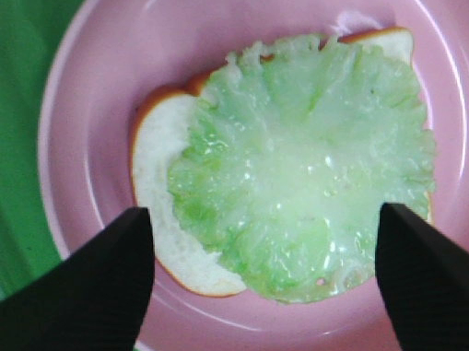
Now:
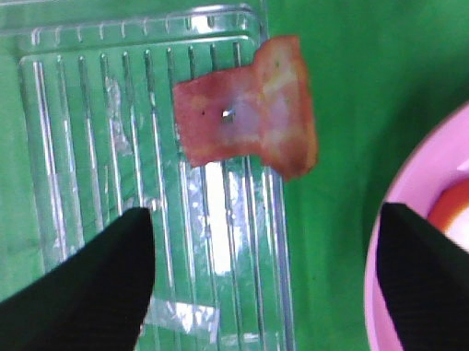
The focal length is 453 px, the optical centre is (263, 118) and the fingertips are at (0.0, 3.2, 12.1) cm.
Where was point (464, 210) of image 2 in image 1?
[145, 118]
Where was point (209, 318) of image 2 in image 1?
out of view
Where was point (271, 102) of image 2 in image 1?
out of view
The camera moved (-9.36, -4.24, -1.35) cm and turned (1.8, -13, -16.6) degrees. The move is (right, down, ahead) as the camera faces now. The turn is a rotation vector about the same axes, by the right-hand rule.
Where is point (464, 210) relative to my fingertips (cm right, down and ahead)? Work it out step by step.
Match in image 1: (145, 118)
Lens distortion: small
With the camera's turn undone = (145, 118) rotated by (-1.8, 13, 16.6) degrees = (252, 114)
Disparity in x = 252 - 464 = -212 px
Pixels from centre = 252 - 263 = -11 px
Depth = (focal length * move right - pixels from centre * move ahead) / disparity = (453 * (-9.36) - (-11) * (-1.35)) / (-212) = (-4240.08 - 14.85) / (-212) = -4254.93 / (-212) = 20.1 cm
Right of the camera = (x - centre x) * depth / focal length = (464 - 263) * 20.1 / 453 = 8.9 cm
Down from the camera = (y - centre y) * depth / focal length = (210 - 118) * 20.1 / 453 = 4.1 cm
Offset = (right, down, depth) - fingertips = (8.9, 4.1, 20.1) - (0.0, 3.2, 12.1) = (8.9, 0.9, 8.0) cm
Is that point where the fingertips would close? no
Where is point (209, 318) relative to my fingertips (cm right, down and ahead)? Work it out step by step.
Match in image 1: out of view, so can't triangulate
Depth by eye ≈ 23.5 cm
Right of the camera = (x - centre x) * depth / focal length = (209 - 263) * 23.5 / 453 = -2.8 cm
Down from the camera = (y - centre y) * depth / focal length = (318 - 118) * 23.5 / 453 = 10.4 cm
Offset = (right, down, depth) - fingertips = (-2.8, 10.4, 23.5) - (0.0, 3.2, 12.1) = (-2.8, 7.2, 11.4) cm
Is that point where the fingertips would close? no
